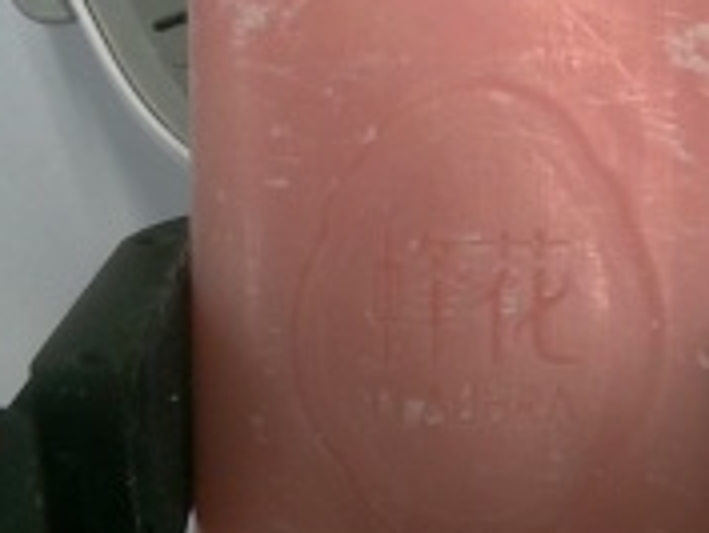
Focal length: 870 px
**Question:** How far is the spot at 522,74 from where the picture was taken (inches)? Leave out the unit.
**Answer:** 3.1

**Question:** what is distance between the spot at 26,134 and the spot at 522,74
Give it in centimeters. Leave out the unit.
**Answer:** 15.3

